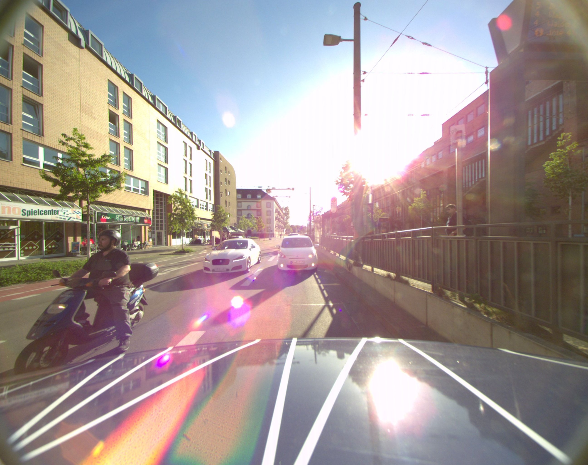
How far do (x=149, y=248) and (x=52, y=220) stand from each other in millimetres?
11062

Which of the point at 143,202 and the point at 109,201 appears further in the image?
the point at 143,202

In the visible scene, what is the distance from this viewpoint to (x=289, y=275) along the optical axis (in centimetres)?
832

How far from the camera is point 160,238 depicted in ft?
96.4

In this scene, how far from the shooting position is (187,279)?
838 cm

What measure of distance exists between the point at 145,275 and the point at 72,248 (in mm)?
19938

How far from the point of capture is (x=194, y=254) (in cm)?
2111

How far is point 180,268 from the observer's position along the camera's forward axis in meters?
11.8

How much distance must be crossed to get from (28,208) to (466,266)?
71.3ft

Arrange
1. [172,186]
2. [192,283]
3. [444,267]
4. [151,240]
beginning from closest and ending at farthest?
[444,267], [192,283], [151,240], [172,186]

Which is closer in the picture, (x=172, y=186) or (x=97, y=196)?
(x=97, y=196)

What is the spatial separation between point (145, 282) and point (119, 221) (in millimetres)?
21540

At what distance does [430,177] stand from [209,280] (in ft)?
160

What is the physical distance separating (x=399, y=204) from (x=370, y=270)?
2076 inches

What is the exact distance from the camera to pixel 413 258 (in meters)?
3.50

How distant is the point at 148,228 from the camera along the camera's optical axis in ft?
85.0

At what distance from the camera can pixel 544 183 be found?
10.7 meters

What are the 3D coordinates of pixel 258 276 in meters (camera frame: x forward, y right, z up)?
(8.45, -1.50, -1.69)

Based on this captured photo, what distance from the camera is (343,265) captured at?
27.0 ft

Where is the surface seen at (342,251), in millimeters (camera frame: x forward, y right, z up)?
(8982, 2072, -706)

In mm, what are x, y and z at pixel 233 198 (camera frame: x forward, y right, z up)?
(55189, -16362, 9591)

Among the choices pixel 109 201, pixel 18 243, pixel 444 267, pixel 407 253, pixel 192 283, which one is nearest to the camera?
pixel 444 267

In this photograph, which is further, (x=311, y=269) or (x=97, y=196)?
(x=97, y=196)
